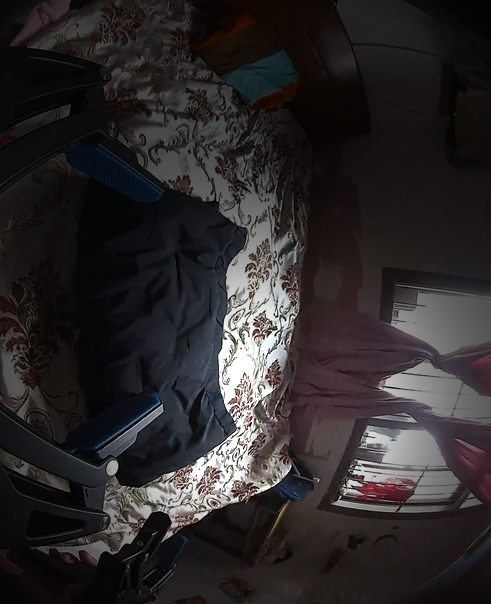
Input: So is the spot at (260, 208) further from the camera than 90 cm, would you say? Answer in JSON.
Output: {"estimate": false}
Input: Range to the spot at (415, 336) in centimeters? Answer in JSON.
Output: {"estimate_cm": 91.9}
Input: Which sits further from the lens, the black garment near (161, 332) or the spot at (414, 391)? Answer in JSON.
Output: {"estimate": "spot at (414, 391)"}
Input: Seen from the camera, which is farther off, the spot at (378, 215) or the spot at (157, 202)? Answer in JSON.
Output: {"estimate": "spot at (378, 215)"}
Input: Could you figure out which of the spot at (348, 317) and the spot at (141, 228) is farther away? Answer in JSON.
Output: {"estimate": "spot at (348, 317)"}
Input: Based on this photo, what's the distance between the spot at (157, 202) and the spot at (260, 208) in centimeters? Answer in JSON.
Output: {"estimate_cm": 45.6}
